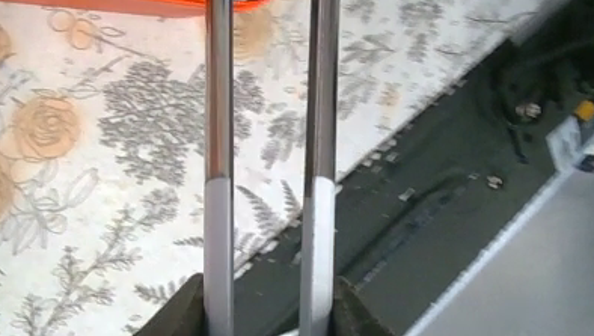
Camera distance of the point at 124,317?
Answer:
The depth of the point at 124,317 is 12.1 in.
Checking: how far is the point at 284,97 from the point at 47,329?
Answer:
As the crow flies, the point at 284,97 to the point at 47,329 is 6.4 in.
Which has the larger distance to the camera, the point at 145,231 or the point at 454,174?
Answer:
For the point at 145,231 versus the point at 454,174, the deeper object is the point at 454,174.
